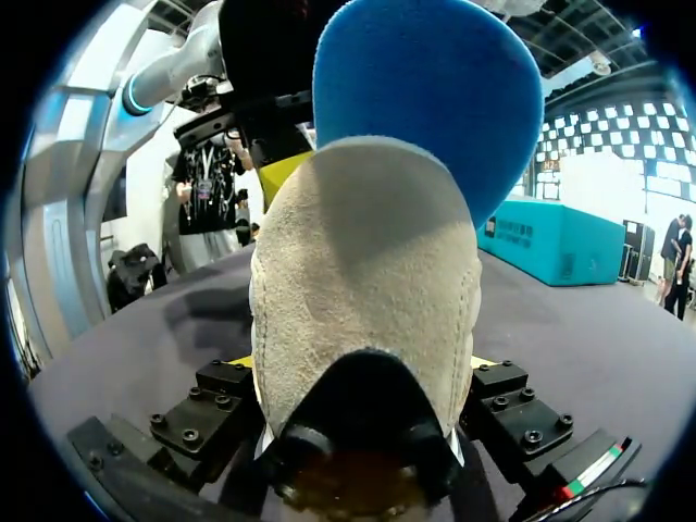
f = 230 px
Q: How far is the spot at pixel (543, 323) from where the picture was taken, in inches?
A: 7.5in.
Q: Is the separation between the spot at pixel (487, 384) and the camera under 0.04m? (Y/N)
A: N.
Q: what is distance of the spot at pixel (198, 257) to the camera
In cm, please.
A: 118.1cm.
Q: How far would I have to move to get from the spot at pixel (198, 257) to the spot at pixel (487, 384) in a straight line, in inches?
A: 61.5in.
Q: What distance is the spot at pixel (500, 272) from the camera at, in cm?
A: 37.5cm.
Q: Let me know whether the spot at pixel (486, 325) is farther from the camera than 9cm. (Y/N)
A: Y.
